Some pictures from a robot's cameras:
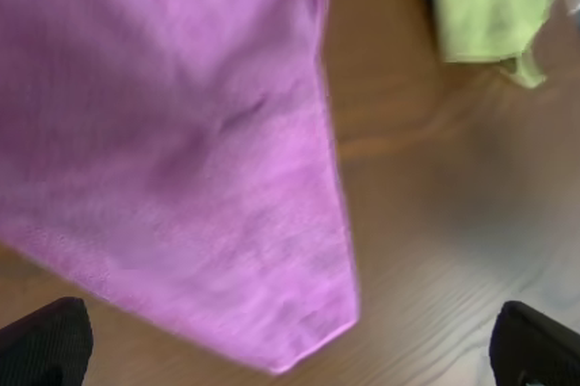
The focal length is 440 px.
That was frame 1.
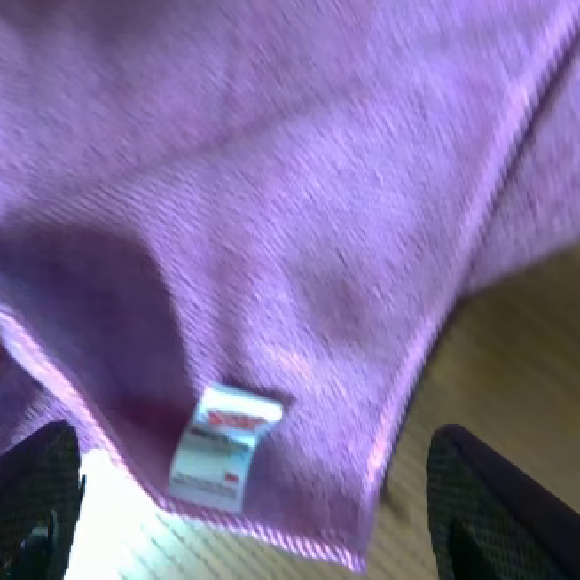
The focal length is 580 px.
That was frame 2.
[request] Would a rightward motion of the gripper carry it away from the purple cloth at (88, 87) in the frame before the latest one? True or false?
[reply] true
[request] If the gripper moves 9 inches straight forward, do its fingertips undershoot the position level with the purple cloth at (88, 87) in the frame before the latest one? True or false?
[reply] false
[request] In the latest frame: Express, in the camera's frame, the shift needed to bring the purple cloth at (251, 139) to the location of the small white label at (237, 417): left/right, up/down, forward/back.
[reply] 0.2 inches to the left, 3.0 inches down, 0.2 inches forward
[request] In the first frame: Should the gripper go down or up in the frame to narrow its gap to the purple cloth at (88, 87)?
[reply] up
